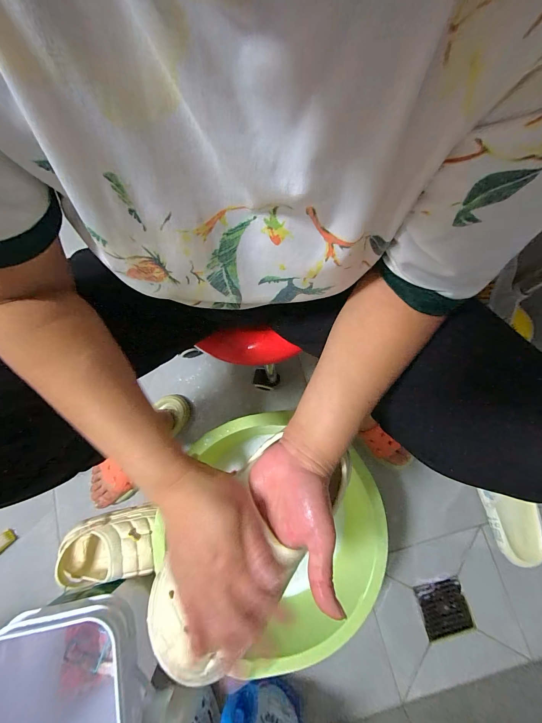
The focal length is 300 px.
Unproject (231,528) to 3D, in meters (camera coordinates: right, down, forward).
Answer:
(-0.032, 0.137, 0.246)

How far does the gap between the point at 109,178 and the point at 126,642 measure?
608 millimetres

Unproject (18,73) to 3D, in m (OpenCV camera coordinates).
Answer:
(-0.104, -0.119, 0.124)

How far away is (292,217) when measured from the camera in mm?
206

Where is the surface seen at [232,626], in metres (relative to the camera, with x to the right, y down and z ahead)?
(-0.031, 0.211, 0.240)

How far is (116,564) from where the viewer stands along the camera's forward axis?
0.545 m

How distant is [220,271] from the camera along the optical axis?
0.249 m

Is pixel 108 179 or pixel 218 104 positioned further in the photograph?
pixel 108 179

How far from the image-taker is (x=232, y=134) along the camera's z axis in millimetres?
152

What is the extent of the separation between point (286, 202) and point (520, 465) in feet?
1.038

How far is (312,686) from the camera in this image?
2.034 ft

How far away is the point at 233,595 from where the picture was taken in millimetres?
239

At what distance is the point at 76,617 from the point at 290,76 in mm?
662

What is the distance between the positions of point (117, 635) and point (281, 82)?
25.58 inches

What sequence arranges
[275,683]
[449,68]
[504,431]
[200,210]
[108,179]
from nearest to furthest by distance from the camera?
[449,68], [108,179], [200,210], [504,431], [275,683]

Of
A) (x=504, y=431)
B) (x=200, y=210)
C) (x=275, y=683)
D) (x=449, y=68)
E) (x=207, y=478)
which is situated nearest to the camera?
(x=449, y=68)

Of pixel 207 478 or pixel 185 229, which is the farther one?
pixel 207 478

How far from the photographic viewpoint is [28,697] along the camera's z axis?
1.556ft

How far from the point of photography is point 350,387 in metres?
0.277

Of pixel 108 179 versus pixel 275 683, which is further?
pixel 275 683

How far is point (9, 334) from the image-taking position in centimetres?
23.9

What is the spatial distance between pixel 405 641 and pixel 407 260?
75.1 centimetres

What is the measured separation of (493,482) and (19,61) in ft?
1.458
